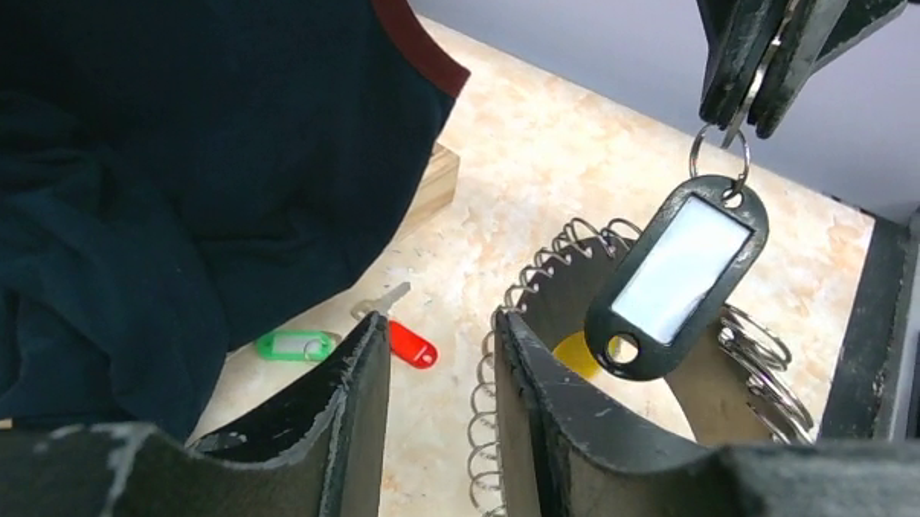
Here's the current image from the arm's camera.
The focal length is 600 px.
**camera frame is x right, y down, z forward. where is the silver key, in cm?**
(-3.1, 3.1, 45.1)

